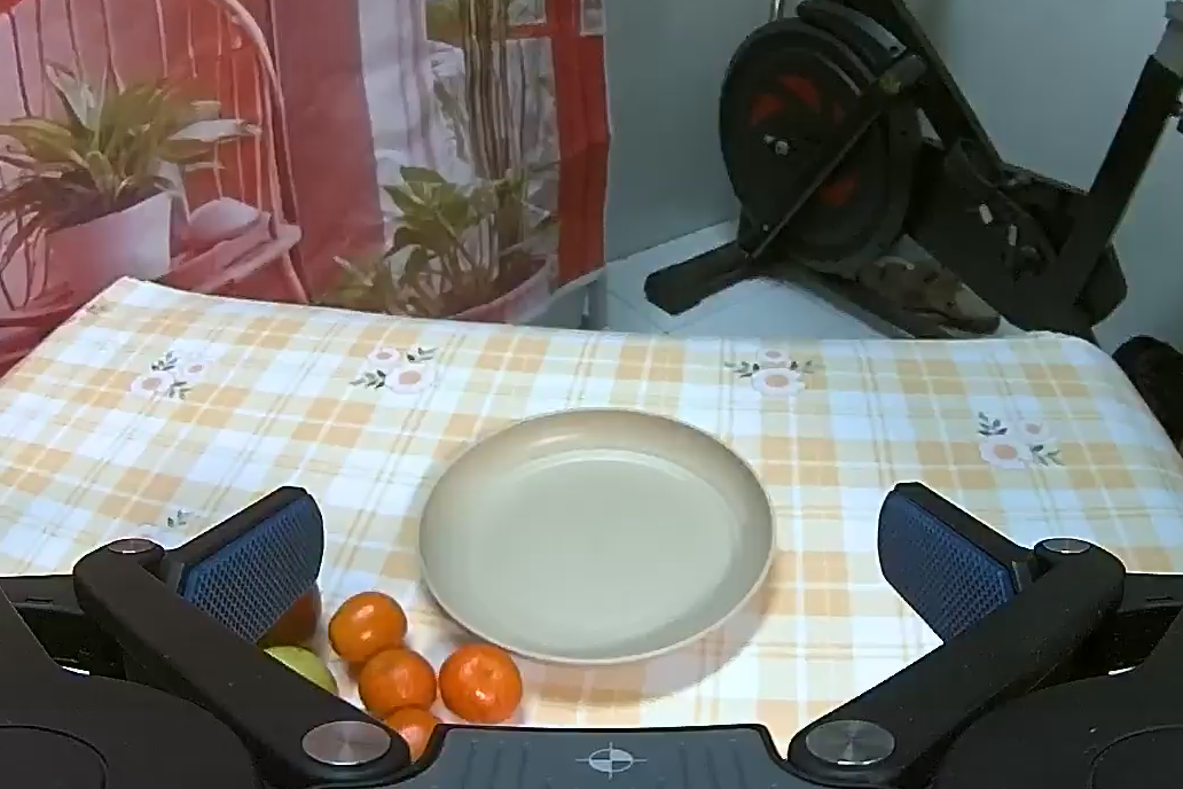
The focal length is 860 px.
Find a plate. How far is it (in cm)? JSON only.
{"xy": [579, 538], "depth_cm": 47.4}
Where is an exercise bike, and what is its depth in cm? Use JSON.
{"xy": [853, 139], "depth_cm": 139.8}
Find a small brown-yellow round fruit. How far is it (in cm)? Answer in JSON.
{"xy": [394, 682], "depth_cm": 36.1}
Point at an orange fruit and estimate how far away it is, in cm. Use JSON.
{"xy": [483, 687], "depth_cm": 35.8}
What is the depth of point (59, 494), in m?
0.493
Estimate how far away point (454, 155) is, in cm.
106.9
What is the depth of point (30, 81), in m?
0.645
